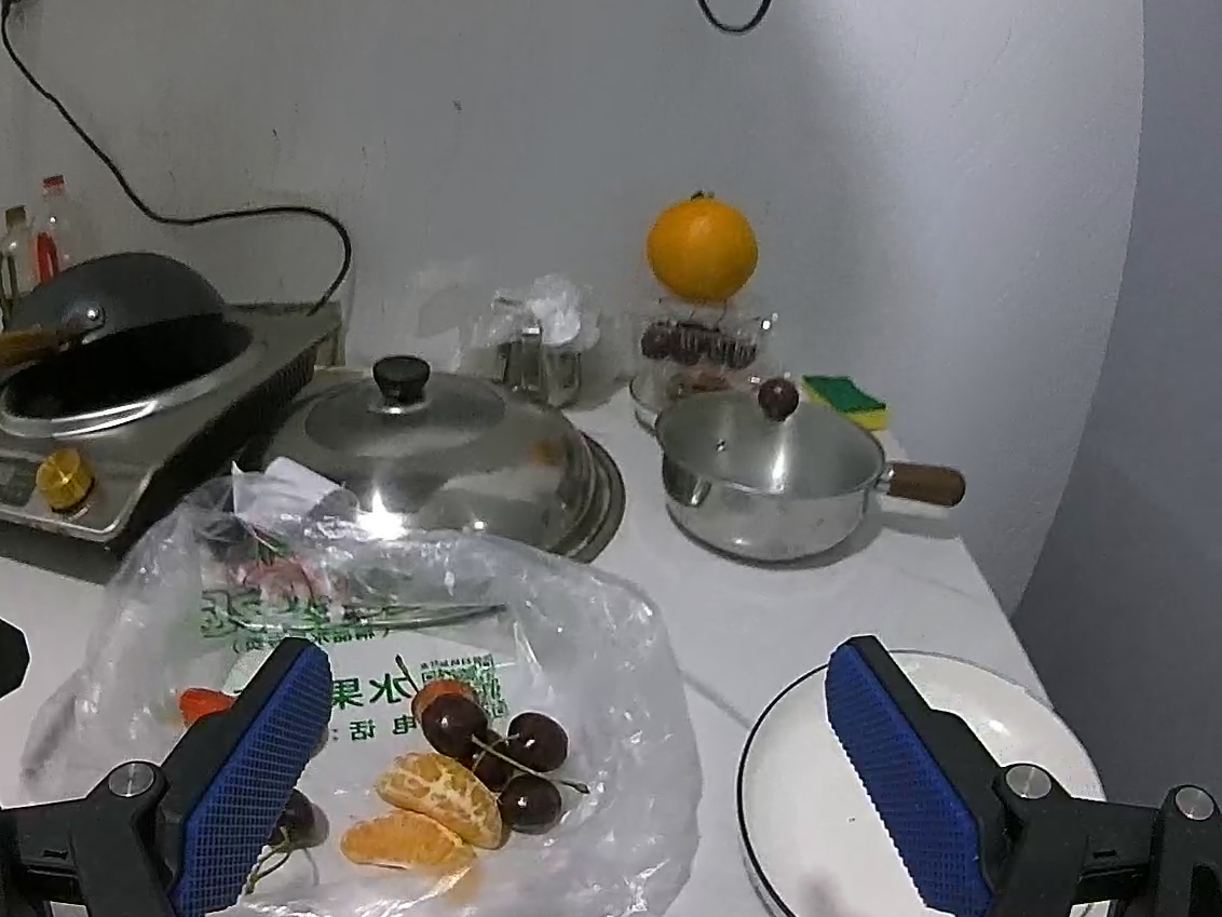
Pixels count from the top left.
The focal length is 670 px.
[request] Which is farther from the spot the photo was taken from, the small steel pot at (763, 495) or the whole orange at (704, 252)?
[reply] It would be the whole orange.
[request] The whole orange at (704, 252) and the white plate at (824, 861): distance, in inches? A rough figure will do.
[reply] My estimate is 17 in.
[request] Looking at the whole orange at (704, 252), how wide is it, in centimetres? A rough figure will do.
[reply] 9 cm wide.
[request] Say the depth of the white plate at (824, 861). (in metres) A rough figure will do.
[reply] The depth is 0.23 m.
